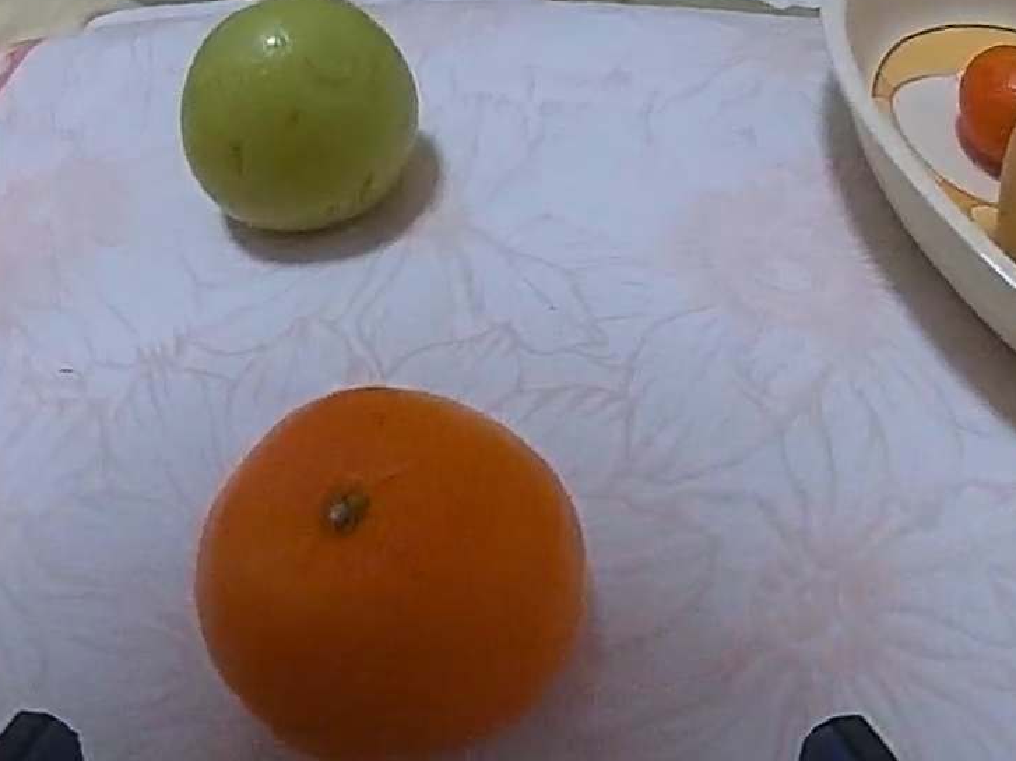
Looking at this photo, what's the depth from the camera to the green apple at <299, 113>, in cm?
16.3cm

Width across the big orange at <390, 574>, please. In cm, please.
5.5cm

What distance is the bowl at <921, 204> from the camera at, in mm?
146mm

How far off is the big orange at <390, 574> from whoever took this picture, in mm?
109mm

